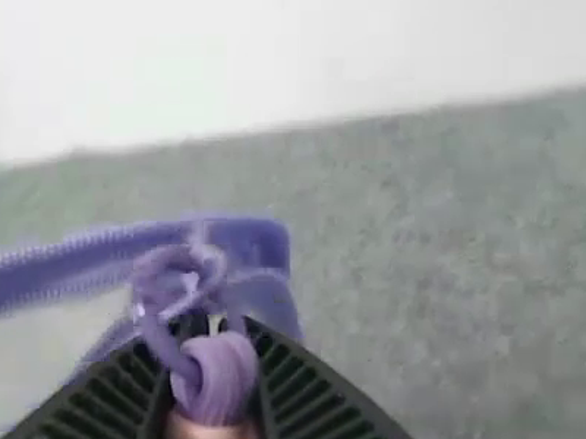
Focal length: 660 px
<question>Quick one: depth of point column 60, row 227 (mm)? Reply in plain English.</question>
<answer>From the look of it, point column 60, row 227 is 493 mm from the camera.</answer>
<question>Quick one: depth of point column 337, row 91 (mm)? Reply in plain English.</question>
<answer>From the look of it, point column 337, row 91 is 504 mm from the camera.</answer>
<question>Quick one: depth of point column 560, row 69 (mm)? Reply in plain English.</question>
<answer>From the look of it, point column 560, row 69 is 464 mm from the camera.</answer>
